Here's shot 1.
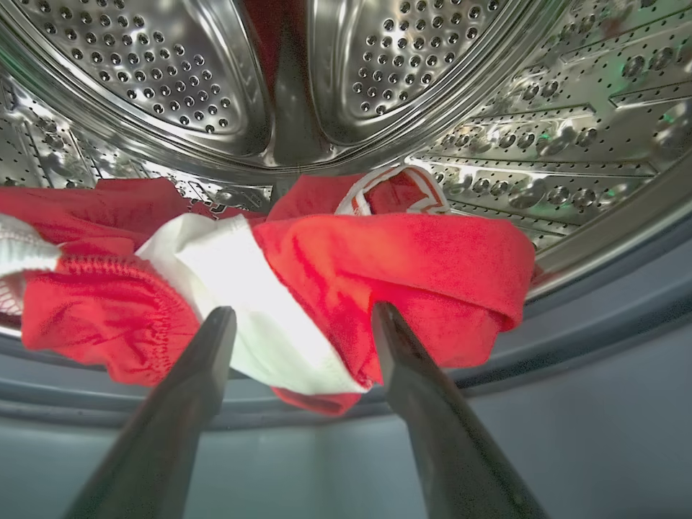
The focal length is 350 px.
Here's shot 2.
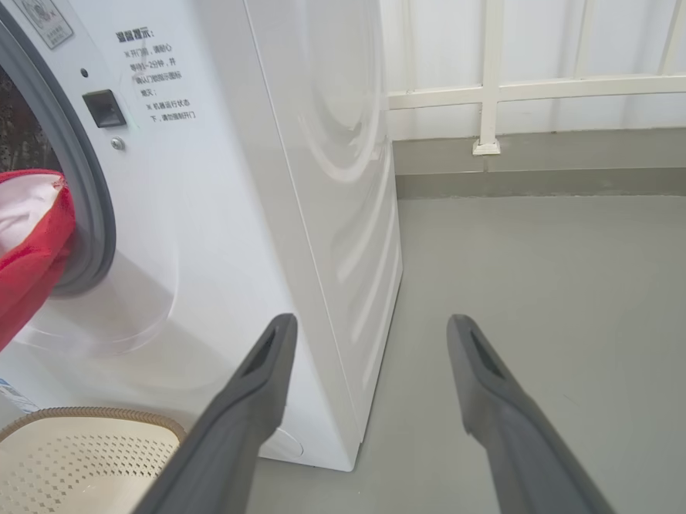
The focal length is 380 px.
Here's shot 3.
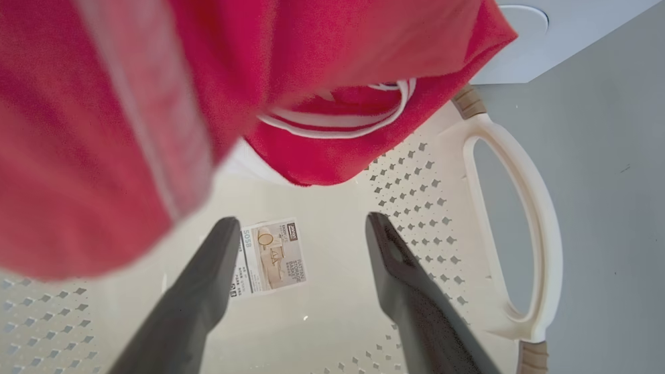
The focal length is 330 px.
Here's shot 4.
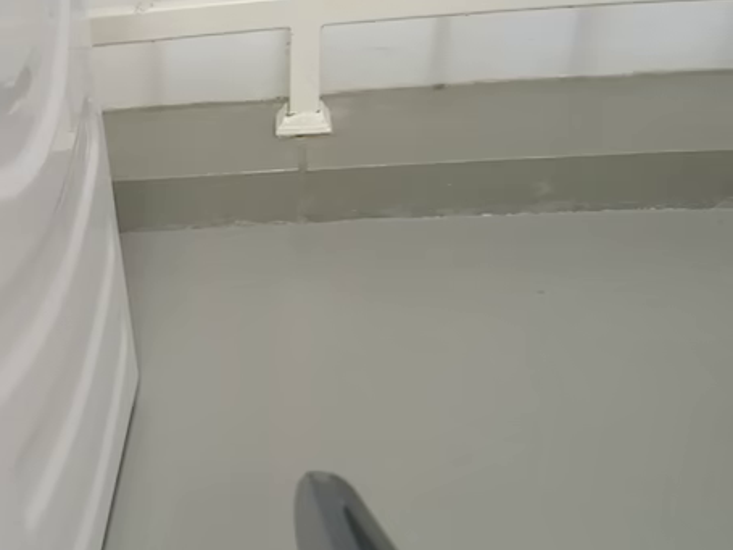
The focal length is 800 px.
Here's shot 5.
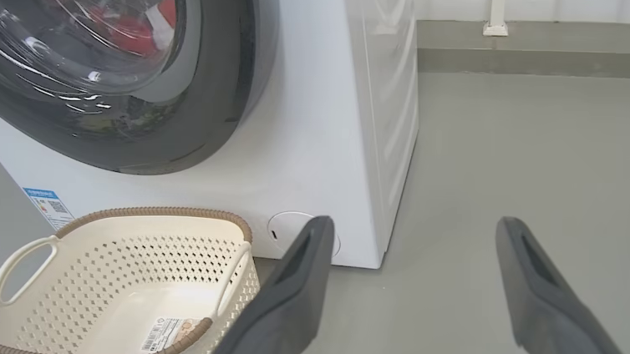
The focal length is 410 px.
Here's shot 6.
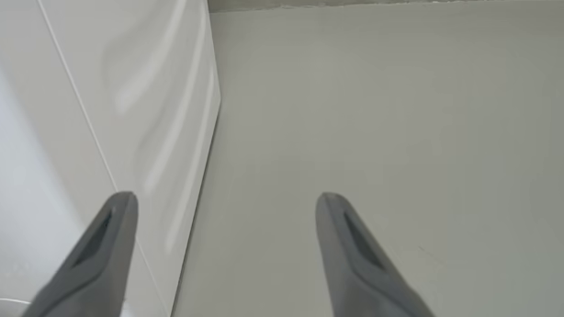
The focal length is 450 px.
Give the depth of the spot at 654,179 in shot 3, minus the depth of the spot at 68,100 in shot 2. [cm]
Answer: 13 cm
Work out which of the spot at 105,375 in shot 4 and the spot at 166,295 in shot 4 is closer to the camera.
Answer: the spot at 105,375 in shot 4
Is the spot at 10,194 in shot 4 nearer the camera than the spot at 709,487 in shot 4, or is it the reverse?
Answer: the spot at 10,194 in shot 4
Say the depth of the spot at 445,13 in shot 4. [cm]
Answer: about 104 cm
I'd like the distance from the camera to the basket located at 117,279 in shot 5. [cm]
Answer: about 69 cm
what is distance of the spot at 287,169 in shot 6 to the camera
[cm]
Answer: about 62 cm
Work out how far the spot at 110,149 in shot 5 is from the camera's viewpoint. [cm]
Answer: about 54 cm
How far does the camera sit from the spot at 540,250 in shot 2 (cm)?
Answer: about 75 cm
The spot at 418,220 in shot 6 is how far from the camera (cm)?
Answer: about 56 cm
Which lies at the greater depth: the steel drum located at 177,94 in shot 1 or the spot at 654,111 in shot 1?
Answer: the steel drum located at 177,94 in shot 1
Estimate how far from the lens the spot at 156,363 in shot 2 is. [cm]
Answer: about 39 cm
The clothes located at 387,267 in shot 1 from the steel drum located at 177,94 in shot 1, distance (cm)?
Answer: about 35 cm
